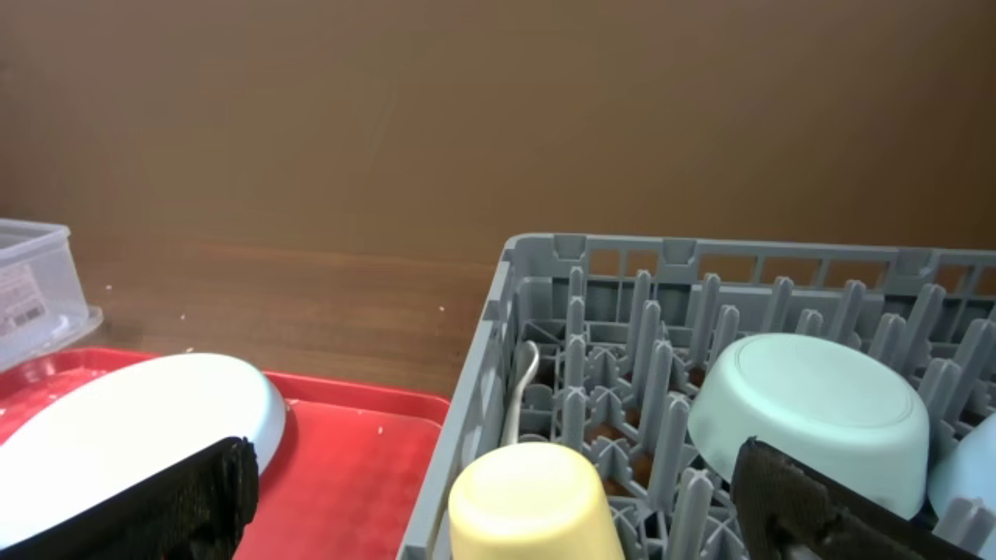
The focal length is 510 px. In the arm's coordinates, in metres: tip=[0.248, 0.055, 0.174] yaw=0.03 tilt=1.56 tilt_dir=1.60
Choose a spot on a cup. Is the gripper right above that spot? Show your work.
Cup: at (531, 514)
Going straight down, the gripper lands: below the image
Gap right in the image ≈ 0.011 m
Gap up in the image ≈ 0.048 m
Image right, in the arm's axes = (cos(yaw), sin(yaw)) = (cos(0.03), sin(0.03)) = (1.000, 0.030)
Image up, in the arm's axes = (-sin(yaw), cos(yaw)) = (-0.030, 1.000)
Move = gap right * image right + gap up * image up = 0.011 * (1.000, 0.030) + 0.048 * (-0.030, 1.000) = (0.010, 0.048) m
Target = tip + move = (0.248, 0.055) + (0.010, 0.048) = (0.258, 0.103) m
Distance to move = sqrt(0.010^2 + 0.048^2) = 0.049 m
Lined up (within 0.02 m)? 0.049 >= 0.02, so no
